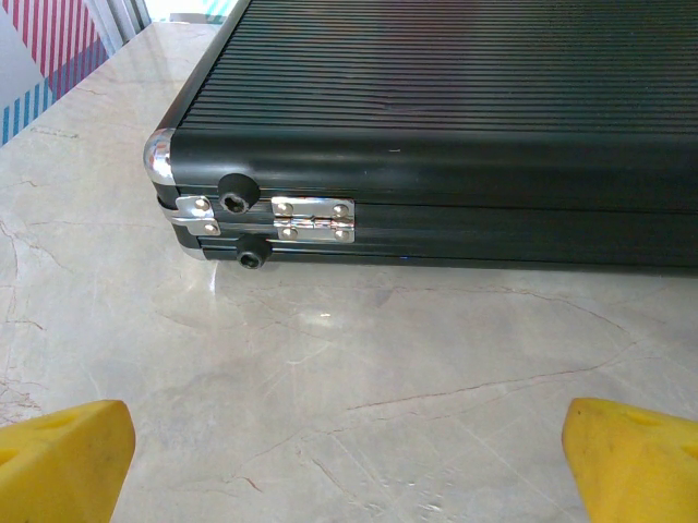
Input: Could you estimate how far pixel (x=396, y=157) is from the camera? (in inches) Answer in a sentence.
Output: From the look of it, pixel (x=396, y=157) is 6.0 inches from the camera.
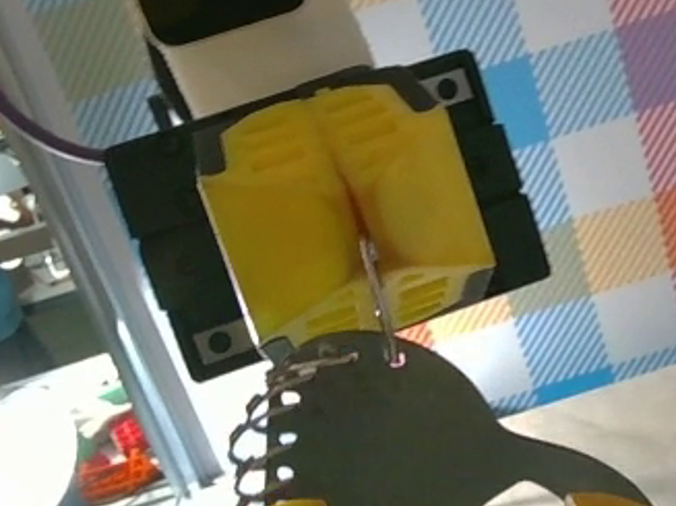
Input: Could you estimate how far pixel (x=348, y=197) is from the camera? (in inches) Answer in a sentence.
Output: From the look of it, pixel (x=348, y=197) is 5.6 inches from the camera.
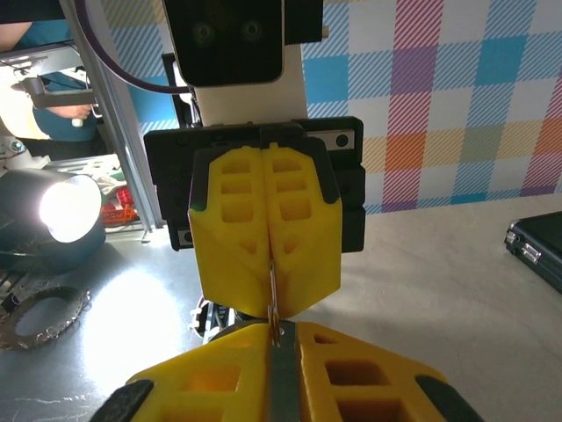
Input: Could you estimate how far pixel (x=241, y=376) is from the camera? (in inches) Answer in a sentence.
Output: From the look of it, pixel (x=241, y=376) is 2.6 inches from the camera.
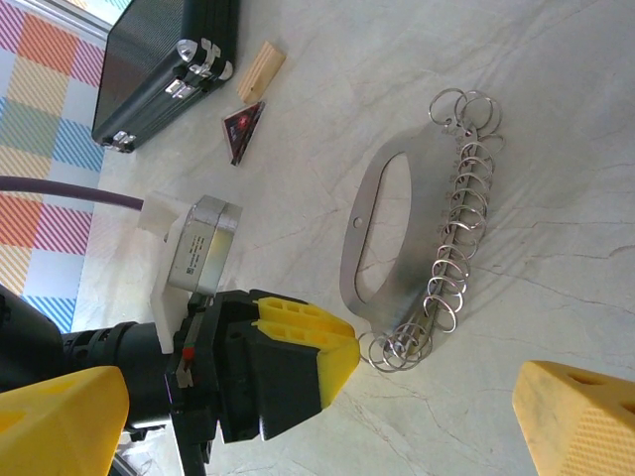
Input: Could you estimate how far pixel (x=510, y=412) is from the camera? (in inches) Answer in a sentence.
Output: From the look of it, pixel (x=510, y=412) is 7.5 inches from the camera.
